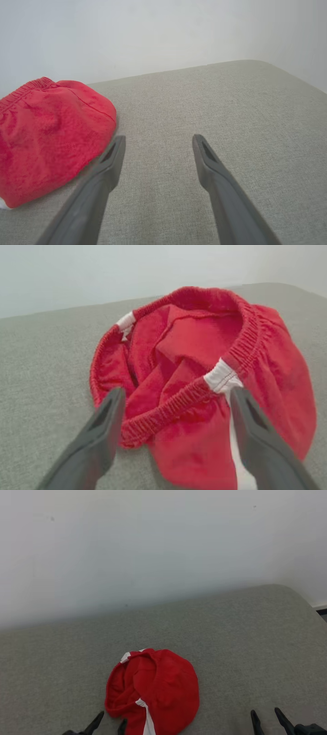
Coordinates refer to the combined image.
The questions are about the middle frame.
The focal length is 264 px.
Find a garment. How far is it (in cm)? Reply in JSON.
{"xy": [200, 398], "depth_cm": 17.3}
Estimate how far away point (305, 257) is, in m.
0.86
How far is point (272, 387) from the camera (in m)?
0.17
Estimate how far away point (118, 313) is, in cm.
39.9
